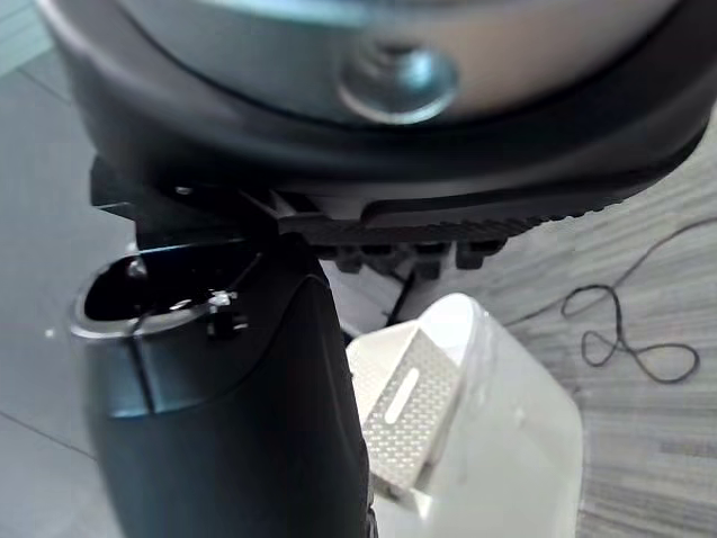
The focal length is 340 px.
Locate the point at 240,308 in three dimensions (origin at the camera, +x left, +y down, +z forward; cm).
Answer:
(2.0, 0.7, 5.7)

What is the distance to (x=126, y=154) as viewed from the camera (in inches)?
2.46

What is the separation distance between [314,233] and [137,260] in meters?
0.037

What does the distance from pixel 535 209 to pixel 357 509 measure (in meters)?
0.080

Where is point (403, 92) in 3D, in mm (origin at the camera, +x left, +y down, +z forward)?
(-7, -28, 55)

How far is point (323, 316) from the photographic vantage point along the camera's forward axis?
0.247 feet

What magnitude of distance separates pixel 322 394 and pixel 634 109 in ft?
0.254

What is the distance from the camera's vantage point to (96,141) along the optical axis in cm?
6.7

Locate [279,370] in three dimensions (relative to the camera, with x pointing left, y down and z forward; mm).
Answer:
(14, 18, 61)

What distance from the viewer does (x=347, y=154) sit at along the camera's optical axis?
57mm

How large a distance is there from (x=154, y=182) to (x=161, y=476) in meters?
0.052

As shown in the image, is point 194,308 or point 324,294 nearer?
point 194,308

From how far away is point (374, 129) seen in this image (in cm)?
5.8

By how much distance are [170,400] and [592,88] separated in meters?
0.085

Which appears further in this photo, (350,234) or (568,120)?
(350,234)

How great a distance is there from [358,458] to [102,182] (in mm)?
84

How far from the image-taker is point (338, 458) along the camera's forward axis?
0.075 metres

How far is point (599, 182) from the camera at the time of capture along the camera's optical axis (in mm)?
62

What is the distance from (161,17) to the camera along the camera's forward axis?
0.046 meters

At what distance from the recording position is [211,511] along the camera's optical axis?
0.197 ft

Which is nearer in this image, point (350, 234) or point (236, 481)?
point (236, 481)
